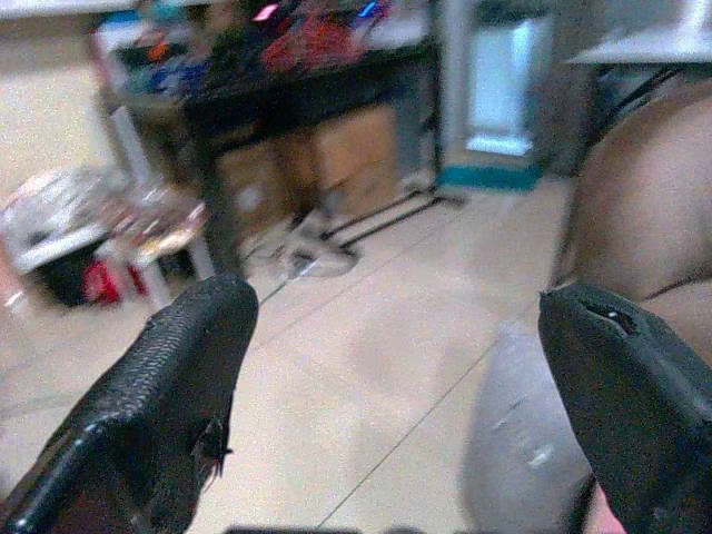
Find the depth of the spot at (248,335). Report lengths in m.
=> Approximately 0.096 m.
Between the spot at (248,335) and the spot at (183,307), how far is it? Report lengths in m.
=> 0.023 m or so.
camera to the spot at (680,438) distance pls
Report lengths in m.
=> 0.061 m.
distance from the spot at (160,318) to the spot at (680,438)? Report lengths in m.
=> It comes to 0.078 m.
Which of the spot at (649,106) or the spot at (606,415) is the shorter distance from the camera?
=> The spot at (606,415) is closer to the camera.
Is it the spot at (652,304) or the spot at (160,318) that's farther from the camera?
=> The spot at (652,304) is further away.
